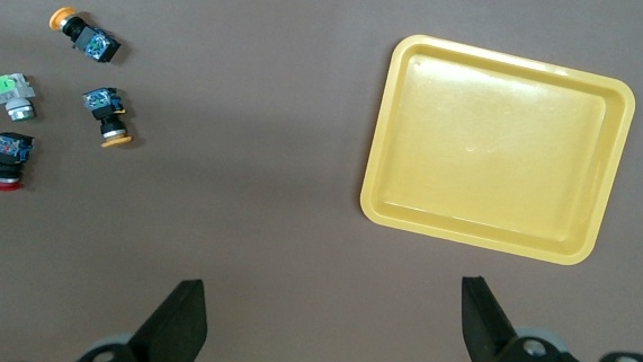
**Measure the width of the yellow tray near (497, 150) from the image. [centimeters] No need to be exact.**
Close to 33 centimeters.

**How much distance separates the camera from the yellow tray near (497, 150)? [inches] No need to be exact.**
About 24 inches from the camera.

